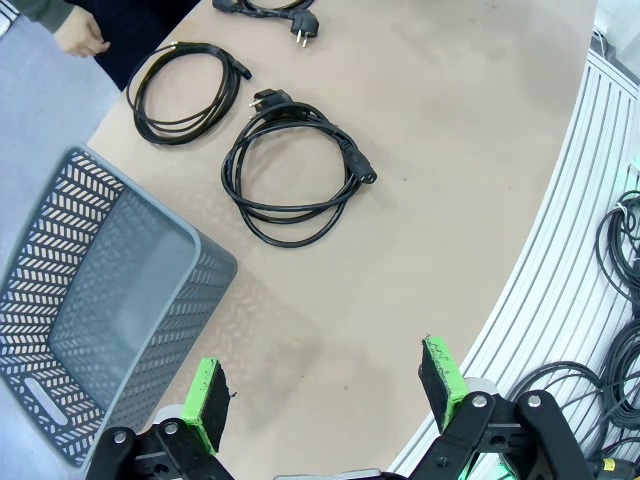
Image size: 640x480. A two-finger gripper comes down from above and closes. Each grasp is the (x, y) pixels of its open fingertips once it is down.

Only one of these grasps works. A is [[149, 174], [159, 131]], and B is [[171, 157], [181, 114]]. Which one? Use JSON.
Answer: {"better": "B", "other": "blocked"}

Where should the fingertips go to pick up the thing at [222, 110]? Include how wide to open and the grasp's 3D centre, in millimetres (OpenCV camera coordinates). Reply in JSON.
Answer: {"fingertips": [[215, 71], [239, 56]], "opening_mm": 39, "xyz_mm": [-119, -255, 449]}

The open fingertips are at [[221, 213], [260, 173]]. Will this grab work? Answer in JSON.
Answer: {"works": false, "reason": "blocked"}

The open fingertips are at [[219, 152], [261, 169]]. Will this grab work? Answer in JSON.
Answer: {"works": true}

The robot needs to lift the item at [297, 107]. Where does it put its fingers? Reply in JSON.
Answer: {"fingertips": [[297, 145], [331, 114]]}

